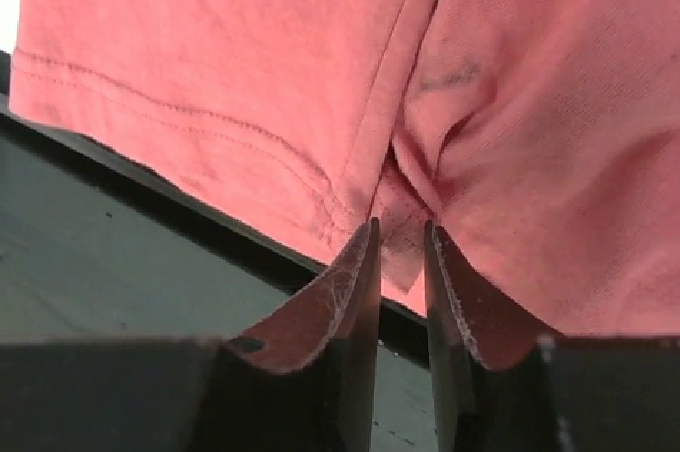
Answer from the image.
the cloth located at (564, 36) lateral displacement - 0.04m to the right
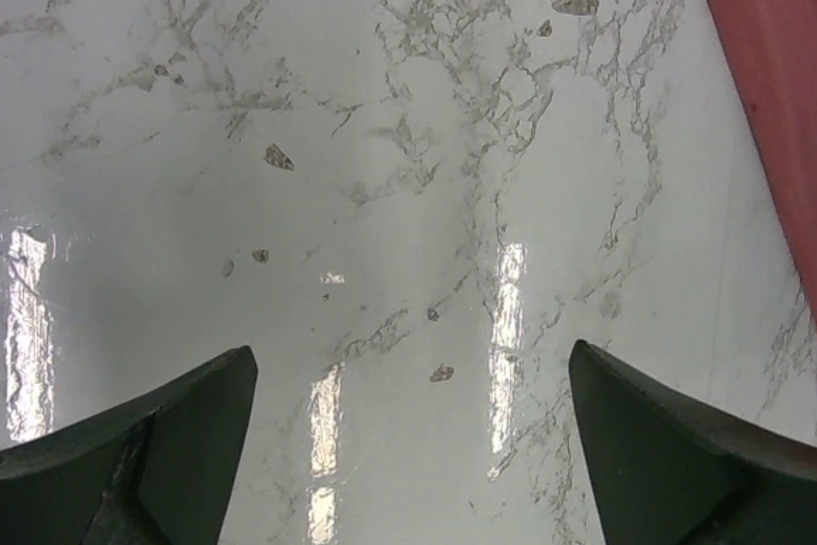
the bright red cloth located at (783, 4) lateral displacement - 0.20m to the right
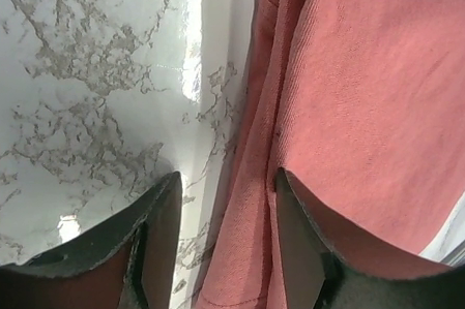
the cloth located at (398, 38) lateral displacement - 0.07m to the right
